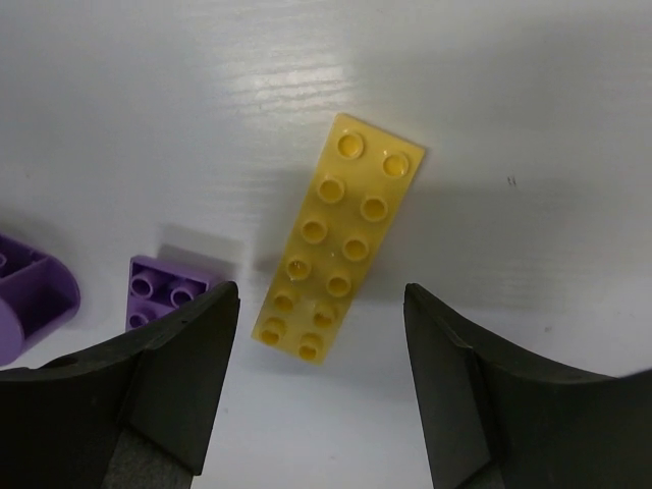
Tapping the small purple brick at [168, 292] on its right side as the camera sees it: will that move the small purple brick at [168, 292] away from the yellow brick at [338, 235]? yes
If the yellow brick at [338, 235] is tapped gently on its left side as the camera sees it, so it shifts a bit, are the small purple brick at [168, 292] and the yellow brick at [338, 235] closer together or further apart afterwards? further apart
